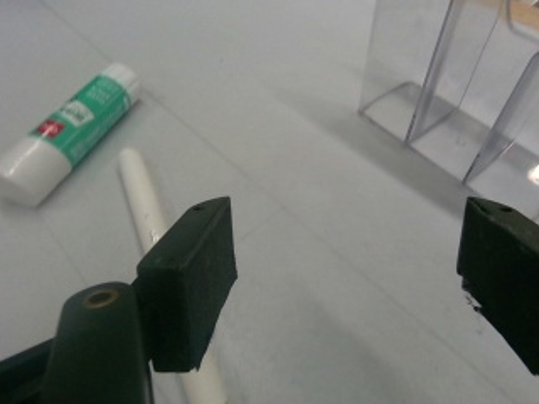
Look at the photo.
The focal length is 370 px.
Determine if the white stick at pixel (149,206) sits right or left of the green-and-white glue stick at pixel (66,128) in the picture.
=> right
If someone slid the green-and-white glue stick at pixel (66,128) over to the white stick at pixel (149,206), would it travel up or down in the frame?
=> down
